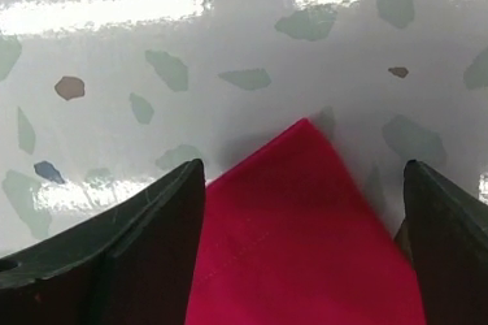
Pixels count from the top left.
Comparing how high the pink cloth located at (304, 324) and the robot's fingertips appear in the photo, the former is lower.
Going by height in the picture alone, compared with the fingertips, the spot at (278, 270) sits lower.
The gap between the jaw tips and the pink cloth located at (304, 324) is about 5.6cm.
